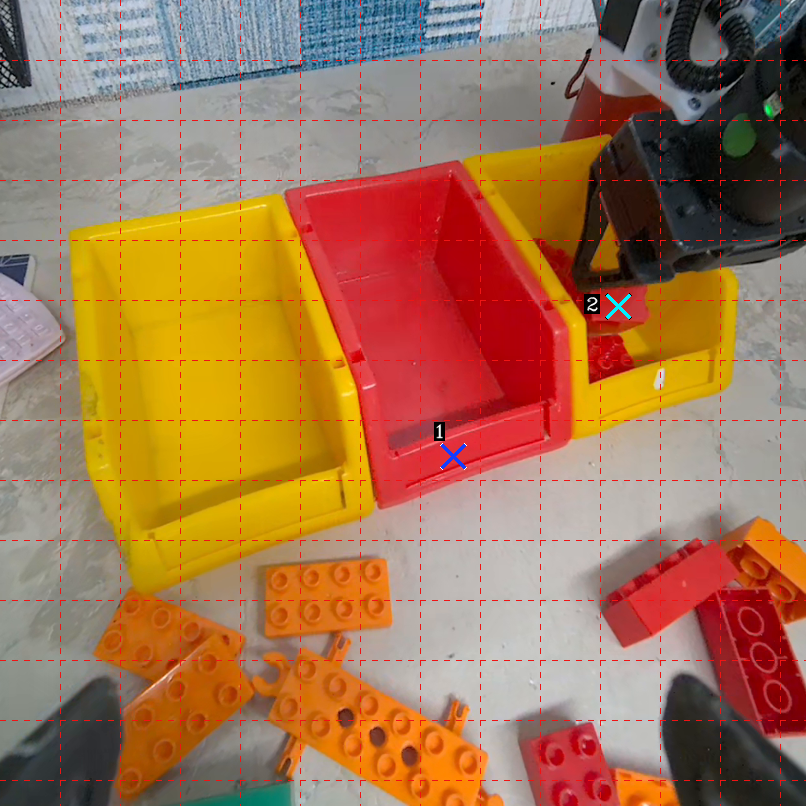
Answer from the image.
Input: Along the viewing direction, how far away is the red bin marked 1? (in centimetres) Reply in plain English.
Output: In camera coordinates, the red bin marked 1 has a depth of 29.7 centimeters.
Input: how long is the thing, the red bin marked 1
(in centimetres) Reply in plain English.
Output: The length of the red bin marked 1 is about 18.2 centimeters.
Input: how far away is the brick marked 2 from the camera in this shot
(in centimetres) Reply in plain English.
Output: The brick marked 2 is at a depth of 35.1 centimeters.
